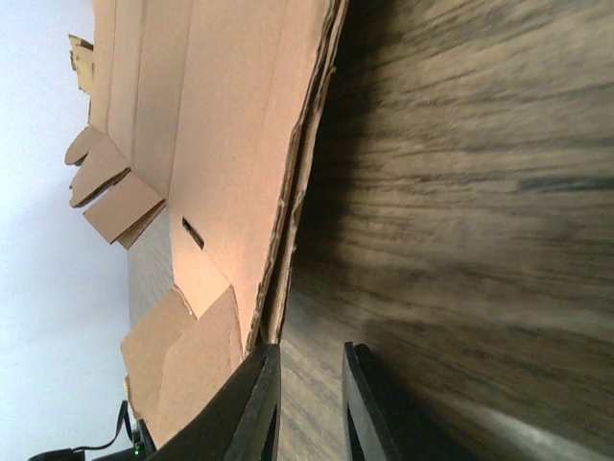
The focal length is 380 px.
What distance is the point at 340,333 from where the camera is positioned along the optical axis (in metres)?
0.11

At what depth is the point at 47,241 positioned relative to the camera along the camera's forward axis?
2.120ft

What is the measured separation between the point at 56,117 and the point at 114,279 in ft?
1.00

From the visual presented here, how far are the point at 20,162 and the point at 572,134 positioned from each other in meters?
0.77

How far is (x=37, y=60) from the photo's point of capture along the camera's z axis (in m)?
0.62

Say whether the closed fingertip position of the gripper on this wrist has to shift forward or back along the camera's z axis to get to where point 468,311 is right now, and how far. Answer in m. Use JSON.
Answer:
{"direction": "back", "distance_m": 0.026}

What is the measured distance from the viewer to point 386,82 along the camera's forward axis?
8.6cm

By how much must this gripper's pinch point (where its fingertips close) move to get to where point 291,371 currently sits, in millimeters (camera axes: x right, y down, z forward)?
(-7, 16, 38)

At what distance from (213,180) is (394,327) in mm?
103

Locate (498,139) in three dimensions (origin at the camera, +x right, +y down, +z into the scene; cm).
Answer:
(3.3, -1.5, 6.3)

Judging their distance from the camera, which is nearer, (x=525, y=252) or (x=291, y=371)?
(x=525, y=252)

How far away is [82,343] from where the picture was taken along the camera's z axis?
68.8cm

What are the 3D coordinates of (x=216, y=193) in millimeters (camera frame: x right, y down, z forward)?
(-37, -15, 156)

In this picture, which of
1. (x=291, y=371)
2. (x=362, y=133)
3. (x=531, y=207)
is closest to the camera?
(x=531, y=207)

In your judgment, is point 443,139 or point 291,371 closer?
point 443,139

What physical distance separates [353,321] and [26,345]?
758 millimetres

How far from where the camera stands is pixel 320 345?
115 millimetres

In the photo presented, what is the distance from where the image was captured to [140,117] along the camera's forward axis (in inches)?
9.02

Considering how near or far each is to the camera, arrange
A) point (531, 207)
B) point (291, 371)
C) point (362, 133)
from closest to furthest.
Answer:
point (531, 207)
point (362, 133)
point (291, 371)

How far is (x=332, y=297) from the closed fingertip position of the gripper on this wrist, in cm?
2.1

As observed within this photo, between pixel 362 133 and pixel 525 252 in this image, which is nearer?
pixel 525 252

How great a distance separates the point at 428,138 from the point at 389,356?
0.05 meters

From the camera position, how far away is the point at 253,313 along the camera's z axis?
95mm

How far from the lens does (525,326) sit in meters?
0.06

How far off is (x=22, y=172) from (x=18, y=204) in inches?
2.11

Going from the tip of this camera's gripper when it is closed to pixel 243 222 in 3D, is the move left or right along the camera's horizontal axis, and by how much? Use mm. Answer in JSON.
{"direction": "left", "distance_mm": 24}

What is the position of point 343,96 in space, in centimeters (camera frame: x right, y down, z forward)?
(1.0, -3.6, 10.0)
